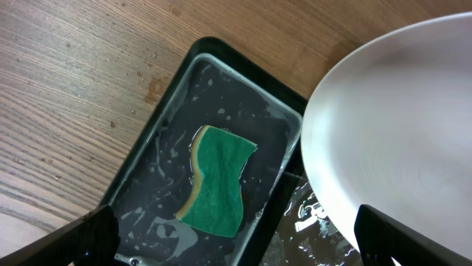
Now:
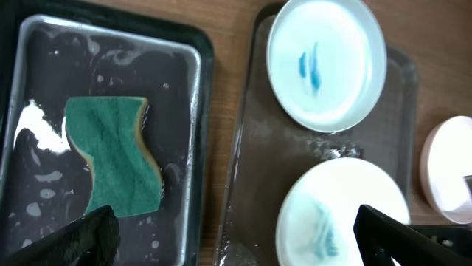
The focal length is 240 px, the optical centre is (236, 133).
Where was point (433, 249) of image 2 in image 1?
on the gripper
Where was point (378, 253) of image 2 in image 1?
on the gripper
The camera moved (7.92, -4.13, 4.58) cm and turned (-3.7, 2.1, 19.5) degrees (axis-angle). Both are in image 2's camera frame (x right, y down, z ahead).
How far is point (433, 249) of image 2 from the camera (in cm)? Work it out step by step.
In image 1: it moves with the camera, so can't triangulate
Depth ≈ 6.1 cm
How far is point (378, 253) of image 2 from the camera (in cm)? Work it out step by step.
In image 1: it moves with the camera, so can't triangulate
Depth ≈ 8.1 cm
